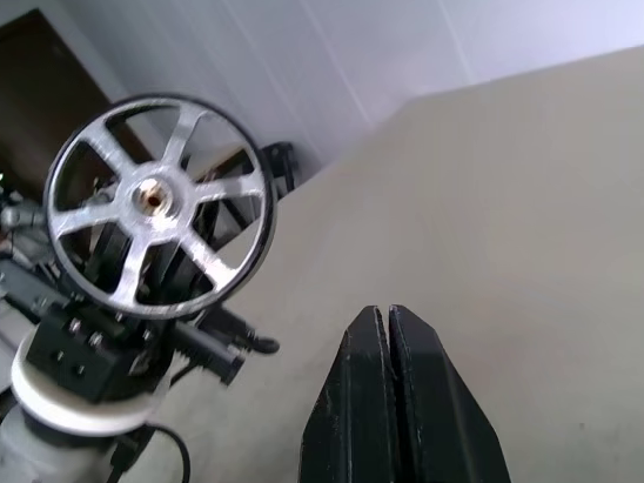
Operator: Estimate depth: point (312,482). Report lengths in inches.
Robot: 2.4 inches
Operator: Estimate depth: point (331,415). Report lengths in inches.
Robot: 2.7 inches
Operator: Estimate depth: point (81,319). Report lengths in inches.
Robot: 6.8 inches
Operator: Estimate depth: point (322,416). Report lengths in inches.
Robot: 2.8 inches
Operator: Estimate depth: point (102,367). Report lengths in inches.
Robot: 6.7 inches
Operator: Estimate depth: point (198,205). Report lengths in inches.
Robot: 5.5 inches
